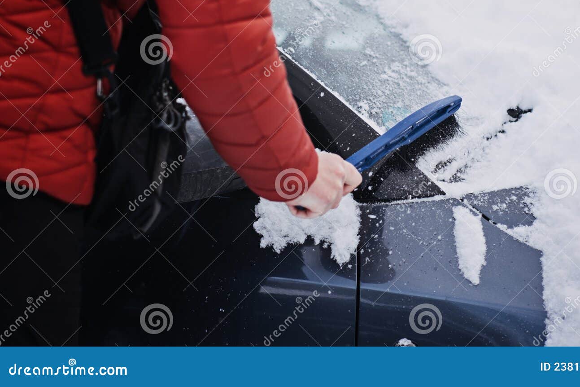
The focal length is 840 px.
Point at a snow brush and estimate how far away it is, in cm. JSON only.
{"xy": [403, 133], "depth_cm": 181.2}
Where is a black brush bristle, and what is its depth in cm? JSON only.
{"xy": [430, 140], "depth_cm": 188.5}
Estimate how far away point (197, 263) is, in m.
1.76
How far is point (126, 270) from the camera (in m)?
1.74
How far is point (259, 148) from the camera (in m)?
1.52
